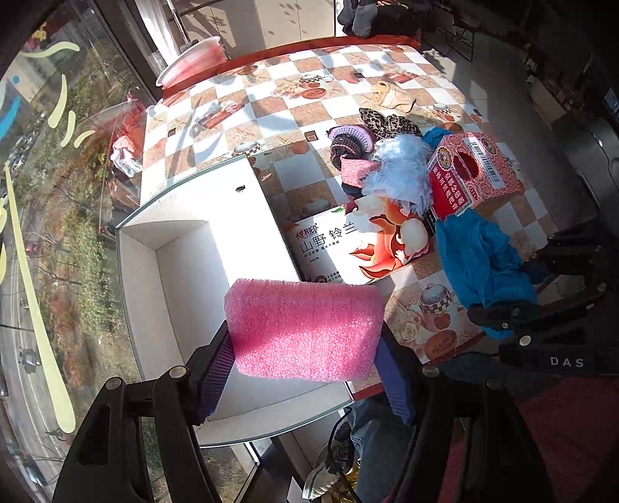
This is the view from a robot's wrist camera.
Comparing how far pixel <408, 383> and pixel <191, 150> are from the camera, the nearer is pixel <408, 383>.
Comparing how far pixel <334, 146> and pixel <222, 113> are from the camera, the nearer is pixel <334, 146>.
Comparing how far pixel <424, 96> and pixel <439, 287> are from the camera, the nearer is pixel <439, 287>.
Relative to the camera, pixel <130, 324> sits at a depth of 208 mm.
